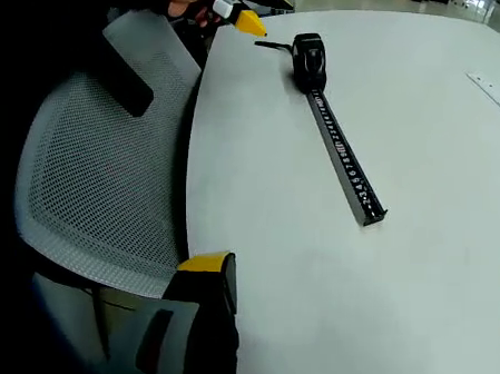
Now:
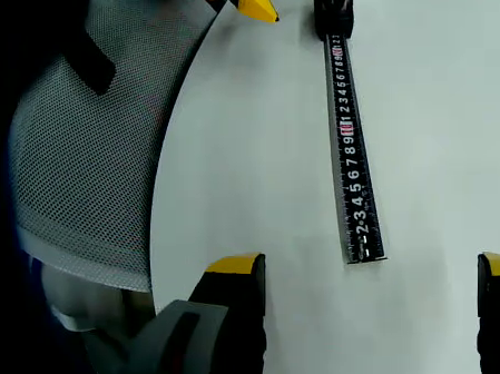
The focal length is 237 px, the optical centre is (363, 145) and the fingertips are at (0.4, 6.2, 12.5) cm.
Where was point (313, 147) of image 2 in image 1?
[315, 168]
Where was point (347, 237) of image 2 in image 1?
[360, 207]
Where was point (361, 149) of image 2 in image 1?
[352, 158]
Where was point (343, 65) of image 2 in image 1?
[325, 109]
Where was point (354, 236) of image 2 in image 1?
[363, 206]
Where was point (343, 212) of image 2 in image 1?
[353, 194]
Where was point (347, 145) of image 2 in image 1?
[344, 157]
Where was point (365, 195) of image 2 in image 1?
[363, 183]
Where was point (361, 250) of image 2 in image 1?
[369, 214]
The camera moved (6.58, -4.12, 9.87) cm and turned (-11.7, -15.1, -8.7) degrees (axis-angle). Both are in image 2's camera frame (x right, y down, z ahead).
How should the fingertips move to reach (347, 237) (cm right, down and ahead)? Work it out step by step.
Match in image 1: (360, 207)
Lens distortion: small
Corrected for the turn = (360, 207) rotated by (11.7, 15.1, 8.7) degrees = (417, 162)
Parallax in y = 162 − 237 = -75 px
Pixels from centre = 162 − 145 = 17 px
Depth = (focal length × move down − pixels from centre × move ahead) / parallax = (237 × (-4.12) − 17 × 9.87) / (-75) = (-976.44 − 167.79) / (-75) = -1144.23 / (-75) = 15.3 cm
Right of the camera ≈ -1.1 cm
Down from the camera ≈ 6.2 cm
Offset = (right, down, depth) − fingertips = (-1.1, 6.2, 15.3) − (0.4, 6.2, 12.5) = (-1.5, 0.0, 2.8) cm
Is that point where the fingertips would close? no
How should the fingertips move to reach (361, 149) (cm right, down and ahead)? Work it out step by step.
Match in image 1: (352, 158)
Lens distortion: small
Corrected for the turn = (352, 158) rotated by (11.7, 15.1, 8.7) degrees = (417, 112)
Parallax in x = 417 − 361 = 56 px
Pixels from centre = 417 − 363 = 54 px
Depth = (focal length × move right − pixels from centre × move ahead) / parallax = (237 × 6.58 − 54 × 9.87) / 56 = (1559.46 − 532.98) / 56 = 1026.48 / 56 = 18.3 cm
Right of the camera = (x − centre x) × depth / focal length = (361 − 363) × 18.3 / 237 = -0.2 cm
Down from the camera = (y − centre y) × depth / focal length = (149 − 145) × 18.3 / 237 = 0.3 cm
Offset = (right, down, depth) − fingertips = (-0.2, 0.3, 18.3) − (0.4, 6.2, 12.5) = (-0.6, -5.9, 5.8) cm
Is that point where the fingertips would close? no
